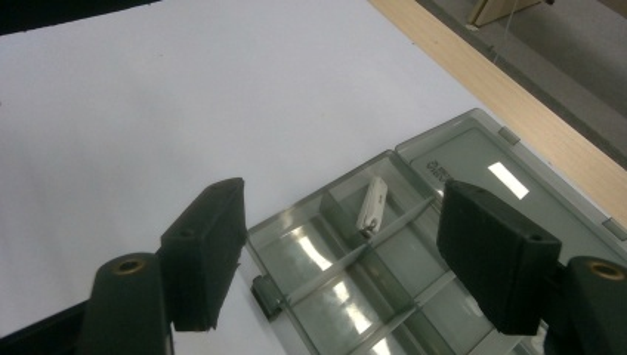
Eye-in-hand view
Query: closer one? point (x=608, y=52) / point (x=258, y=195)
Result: Point (x=258, y=195).
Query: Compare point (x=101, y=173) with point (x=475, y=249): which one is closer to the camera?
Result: Point (x=475, y=249).
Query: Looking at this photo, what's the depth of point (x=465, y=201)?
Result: 8.4 cm.
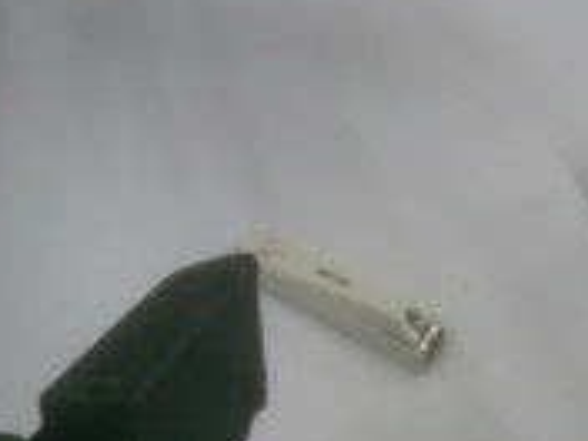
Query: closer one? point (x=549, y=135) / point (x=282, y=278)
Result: Point (x=282, y=278).
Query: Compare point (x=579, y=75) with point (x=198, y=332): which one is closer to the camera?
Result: Point (x=198, y=332).
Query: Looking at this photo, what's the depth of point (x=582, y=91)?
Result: 27.8 cm.
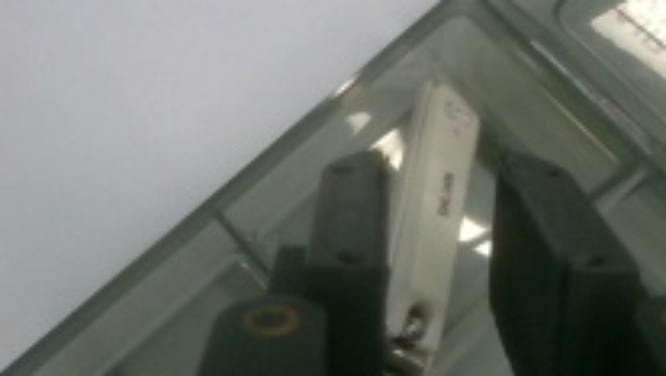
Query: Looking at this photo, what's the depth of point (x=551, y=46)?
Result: 16.7 cm.
